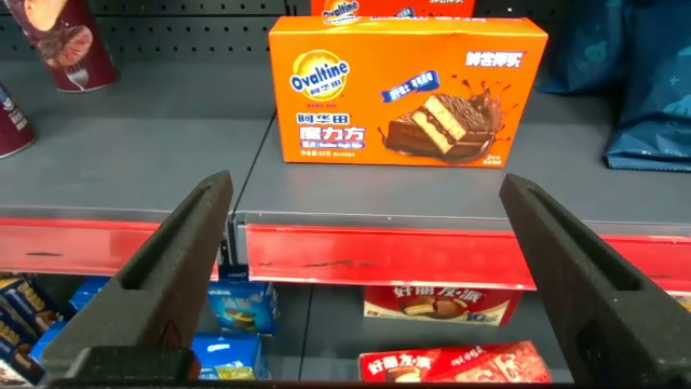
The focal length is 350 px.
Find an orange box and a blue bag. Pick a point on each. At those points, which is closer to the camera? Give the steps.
Orange box: at (404, 90), depth ≈ 24.4 cm
Blue bag: at (651, 136), depth ≈ 27.1 cm
Comparison: 24.4 < 27.1
Answer: orange box
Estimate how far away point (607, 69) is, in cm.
34.3
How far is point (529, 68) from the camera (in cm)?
23.0
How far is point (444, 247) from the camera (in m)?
0.240
